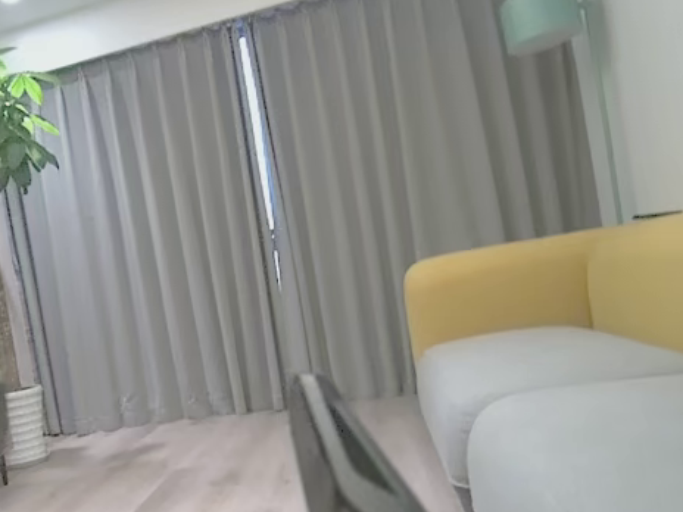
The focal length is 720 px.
Question: Can you see whether pixel (579, 459) or pixel (574, 46) is farther from the camera?
Answer: Pixel (574, 46)

Question: Depth of pixel (252, 328) from the viewer? Answer in feet.
Answer: Approx. 12.5 feet

Question: What distance separates pixel (331, 486) from the camera? Answer in feet.
Answer: Approx. 0.3 feet

Question: From this vantage point, how far off is pixel (275, 236)? Answer in feet.
Answer: Approx. 12.6 feet

